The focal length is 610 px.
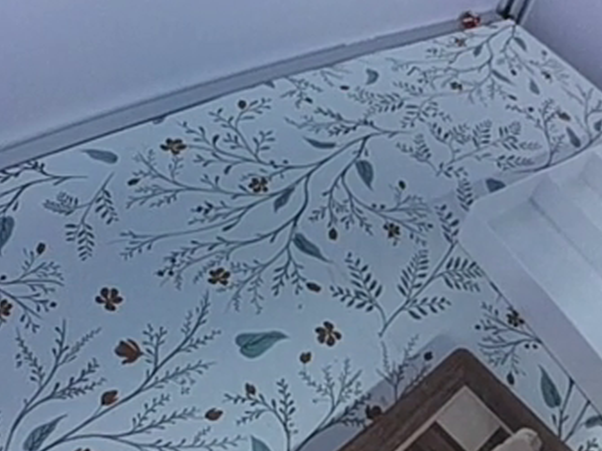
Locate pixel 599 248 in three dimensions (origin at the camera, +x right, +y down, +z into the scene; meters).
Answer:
(0.254, 0.021, 0.480)

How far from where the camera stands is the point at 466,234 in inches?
17.72

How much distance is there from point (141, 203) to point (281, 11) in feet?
0.774

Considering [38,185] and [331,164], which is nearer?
[38,185]

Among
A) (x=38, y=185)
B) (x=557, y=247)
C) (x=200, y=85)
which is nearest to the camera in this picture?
(x=38, y=185)

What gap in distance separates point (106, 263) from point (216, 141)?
144 millimetres

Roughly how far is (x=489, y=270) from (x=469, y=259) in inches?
0.78

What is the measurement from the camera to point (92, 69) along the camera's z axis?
0.462m

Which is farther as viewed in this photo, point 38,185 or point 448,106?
point 448,106

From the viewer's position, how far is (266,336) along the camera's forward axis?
38.3 centimetres

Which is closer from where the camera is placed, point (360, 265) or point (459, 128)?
point (360, 265)

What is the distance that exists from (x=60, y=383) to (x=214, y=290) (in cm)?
11.8

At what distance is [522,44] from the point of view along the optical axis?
2.268ft

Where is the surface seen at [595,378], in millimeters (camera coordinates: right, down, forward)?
(202, 107, 382)

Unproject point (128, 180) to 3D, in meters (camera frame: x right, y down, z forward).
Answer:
(-0.128, -0.033, 0.442)

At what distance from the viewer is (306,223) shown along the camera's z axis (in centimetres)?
44.8

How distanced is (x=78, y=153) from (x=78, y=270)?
0.110m

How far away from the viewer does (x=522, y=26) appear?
78.4cm

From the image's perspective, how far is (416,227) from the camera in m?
0.466

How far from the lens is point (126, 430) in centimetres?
32.7

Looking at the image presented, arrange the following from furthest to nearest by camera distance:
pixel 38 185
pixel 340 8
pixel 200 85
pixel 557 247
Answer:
pixel 340 8, pixel 200 85, pixel 557 247, pixel 38 185

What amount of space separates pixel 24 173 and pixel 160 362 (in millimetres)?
185

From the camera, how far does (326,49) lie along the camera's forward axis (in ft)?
2.036
